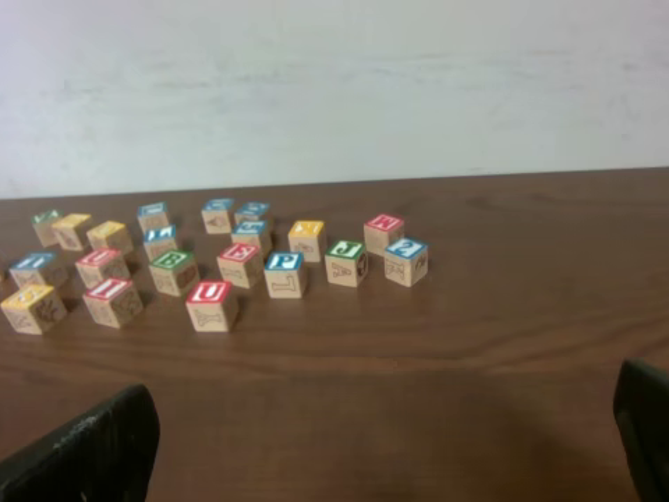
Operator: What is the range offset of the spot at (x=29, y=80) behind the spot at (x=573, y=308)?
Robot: 246 mm
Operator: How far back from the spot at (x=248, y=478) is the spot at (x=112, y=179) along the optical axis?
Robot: 397 mm
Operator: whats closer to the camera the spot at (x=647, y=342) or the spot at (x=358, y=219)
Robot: the spot at (x=647, y=342)
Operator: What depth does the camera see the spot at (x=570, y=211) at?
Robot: 492 mm
